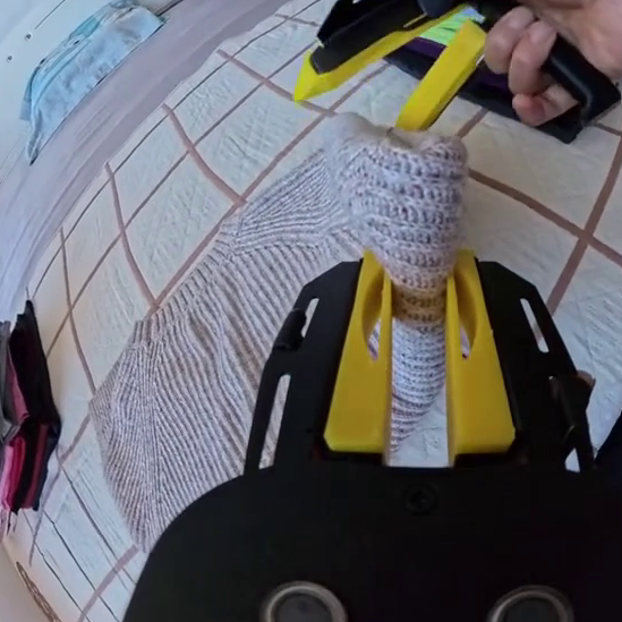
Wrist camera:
From this vantage point, how far off is the surface at <229, 109>? No need to be exact. 56 cm.
From this vantage point, how far off is the surface at <603, 150>? No need to be exact. 27 cm.
From this vantage point, how far off is the surface at <587, 367>? No need to be exact. 25 cm.
From this vantage point, how far off is the surface at <568, 199>? No need to be exact. 28 cm.
From this vantage point, how far off is the surface at <228, 168>? No need to be exact. 50 cm.
From this vantage point, how far off is the surface at <264, 173>? No need to be exact. 47 cm.
camera to the surface at <508, 205> distance pls
No need to be exact. 31 cm.
